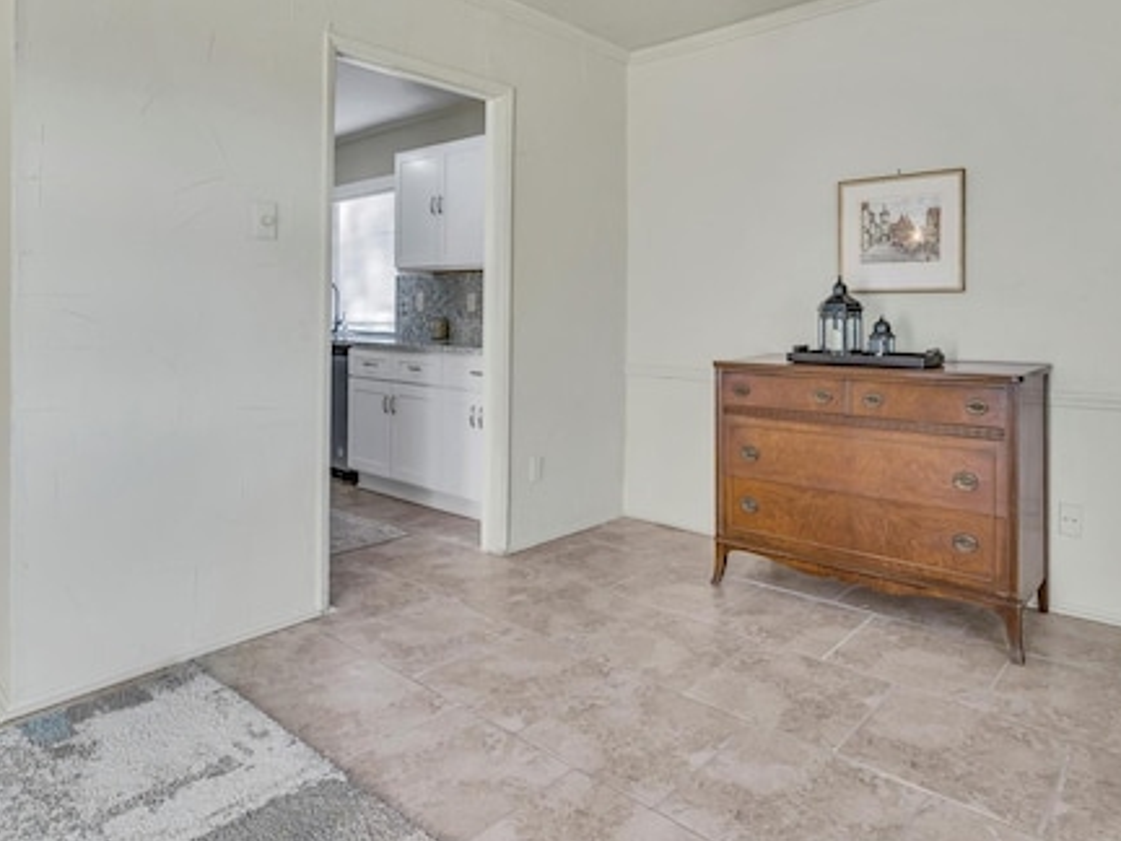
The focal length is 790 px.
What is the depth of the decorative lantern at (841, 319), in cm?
320.3
